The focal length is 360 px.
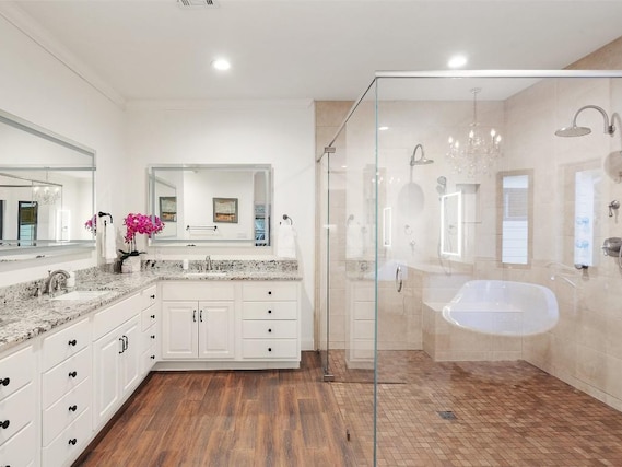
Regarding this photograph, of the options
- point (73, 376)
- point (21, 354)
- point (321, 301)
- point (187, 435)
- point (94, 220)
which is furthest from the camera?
point (321, 301)

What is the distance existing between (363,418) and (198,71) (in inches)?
111

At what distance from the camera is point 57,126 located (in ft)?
8.27

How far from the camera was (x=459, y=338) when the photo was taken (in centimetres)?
196

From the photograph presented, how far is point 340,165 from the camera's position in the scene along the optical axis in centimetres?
279

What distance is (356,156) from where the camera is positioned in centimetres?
230

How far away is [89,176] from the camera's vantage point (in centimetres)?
291

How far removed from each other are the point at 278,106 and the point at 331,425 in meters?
2.92

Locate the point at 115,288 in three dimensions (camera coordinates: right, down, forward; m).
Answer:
(-1.39, 0.39, 2.51)

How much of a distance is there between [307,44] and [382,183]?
126 cm

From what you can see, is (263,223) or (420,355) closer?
(420,355)

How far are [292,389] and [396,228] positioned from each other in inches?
67.4

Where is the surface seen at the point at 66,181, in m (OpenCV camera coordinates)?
(-1.80, -0.39, 2.60)

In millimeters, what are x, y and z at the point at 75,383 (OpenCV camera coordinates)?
(-1231, 784, 1853)

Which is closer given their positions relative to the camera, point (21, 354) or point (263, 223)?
point (21, 354)

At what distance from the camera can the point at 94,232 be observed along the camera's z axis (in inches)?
118

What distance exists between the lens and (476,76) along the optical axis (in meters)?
1.86

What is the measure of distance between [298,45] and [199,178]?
1735 millimetres

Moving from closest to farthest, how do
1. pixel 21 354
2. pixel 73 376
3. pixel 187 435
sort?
pixel 21 354, pixel 73 376, pixel 187 435

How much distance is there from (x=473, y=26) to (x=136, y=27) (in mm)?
2161

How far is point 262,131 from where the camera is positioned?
369cm

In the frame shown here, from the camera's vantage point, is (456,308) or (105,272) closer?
(456,308)

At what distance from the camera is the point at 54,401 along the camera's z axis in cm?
167
